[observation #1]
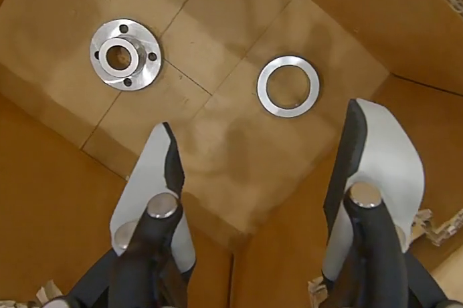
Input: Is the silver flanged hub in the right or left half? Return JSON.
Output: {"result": "left"}
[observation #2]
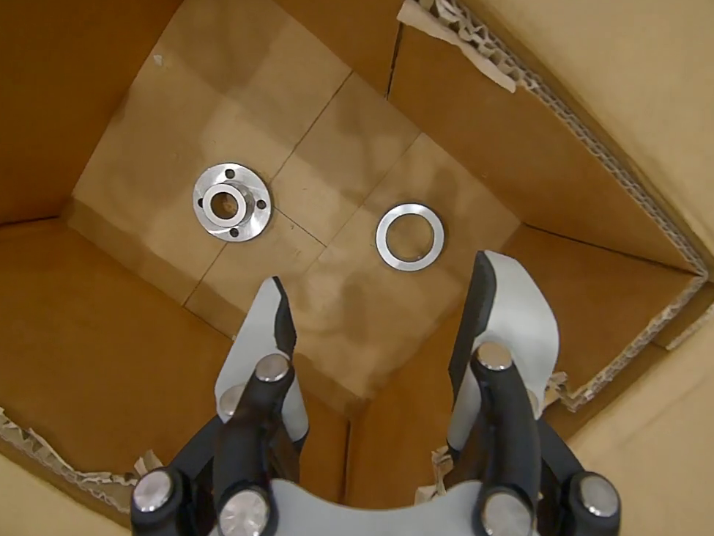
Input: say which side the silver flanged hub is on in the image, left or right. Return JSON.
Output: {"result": "left"}
